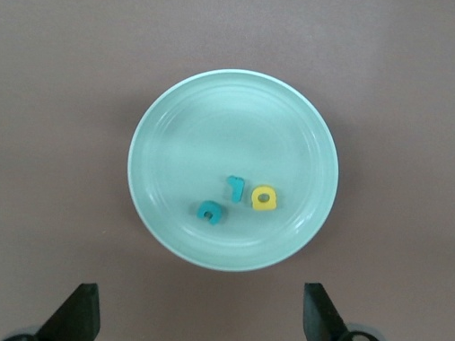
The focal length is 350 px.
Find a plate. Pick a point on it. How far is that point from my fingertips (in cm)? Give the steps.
Where the fingertips would meet: at (202, 290), depth ≈ 16.4 cm
Plate: at (240, 124), depth ≈ 33.3 cm
Ahead = object depth − fingertip depth = 33.3 − 16.4 = 16.9 cm
Right of the fingertips ≈ 2.6 cm
Down from the fingertips ≈ -9.6 cm
Straight-line distance = √(ahead² + right² + down²) = √(16.9² + 2.6² + (-9.6)²) = 19.6 cm
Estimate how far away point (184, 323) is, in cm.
39.8
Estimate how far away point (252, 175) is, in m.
0.345
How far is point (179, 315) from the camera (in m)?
0.396
